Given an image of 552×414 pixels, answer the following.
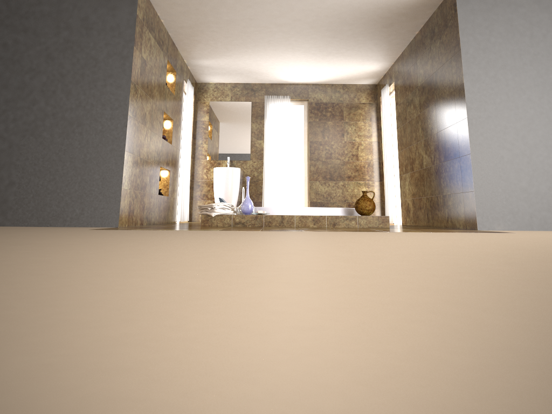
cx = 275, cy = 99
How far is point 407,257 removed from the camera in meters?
1.39

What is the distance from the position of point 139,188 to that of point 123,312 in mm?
4652

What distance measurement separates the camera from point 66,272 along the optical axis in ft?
3.20

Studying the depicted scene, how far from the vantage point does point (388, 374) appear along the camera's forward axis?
36cm

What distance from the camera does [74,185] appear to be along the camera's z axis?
4.41 metres

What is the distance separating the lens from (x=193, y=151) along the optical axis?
27.3 ft

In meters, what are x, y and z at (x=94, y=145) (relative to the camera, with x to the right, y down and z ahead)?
(-1.75, 0.44, 4.51)

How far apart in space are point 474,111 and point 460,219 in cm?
111

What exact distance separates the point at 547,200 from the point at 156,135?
4.26 meters

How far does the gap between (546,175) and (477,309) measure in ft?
14.8

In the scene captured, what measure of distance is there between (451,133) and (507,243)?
2911mm

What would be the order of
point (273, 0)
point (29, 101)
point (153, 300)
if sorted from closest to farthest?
point (153, 300) → point (29, 101) → point (273, 0)

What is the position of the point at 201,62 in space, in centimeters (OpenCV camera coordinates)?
(-120, -60, 748)

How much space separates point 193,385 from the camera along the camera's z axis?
33 centimetres

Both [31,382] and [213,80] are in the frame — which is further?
[213,80]

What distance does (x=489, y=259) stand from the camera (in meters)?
1.37

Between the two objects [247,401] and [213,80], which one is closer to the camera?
[247,401]

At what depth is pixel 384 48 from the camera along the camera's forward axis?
6.81 metres

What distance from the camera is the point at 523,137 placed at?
455 cm

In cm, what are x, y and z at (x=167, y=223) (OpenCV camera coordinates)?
(-142, 162, 608)

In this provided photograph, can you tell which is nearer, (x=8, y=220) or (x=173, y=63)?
(x=8, y=220)

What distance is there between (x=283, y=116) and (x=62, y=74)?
4462mm

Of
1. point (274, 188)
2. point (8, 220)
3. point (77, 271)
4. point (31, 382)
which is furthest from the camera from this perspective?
point (274, 188)
